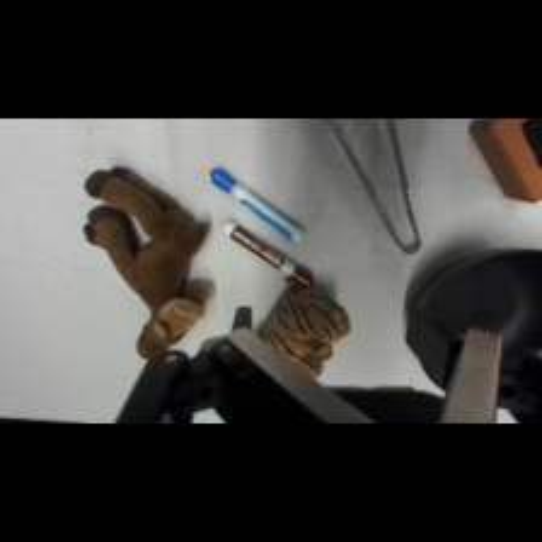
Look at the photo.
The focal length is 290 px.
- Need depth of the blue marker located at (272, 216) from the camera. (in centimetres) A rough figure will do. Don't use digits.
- Thirty-three centimetres.
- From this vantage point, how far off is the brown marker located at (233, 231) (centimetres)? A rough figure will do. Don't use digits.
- Thirty-four centimetres.
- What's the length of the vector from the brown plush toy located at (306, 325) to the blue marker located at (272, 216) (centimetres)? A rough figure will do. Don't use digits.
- Thirteen centimetres.
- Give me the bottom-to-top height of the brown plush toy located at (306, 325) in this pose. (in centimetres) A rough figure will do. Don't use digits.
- Seven centimetres.
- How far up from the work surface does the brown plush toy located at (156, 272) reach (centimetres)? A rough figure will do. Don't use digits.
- Six centimetres.
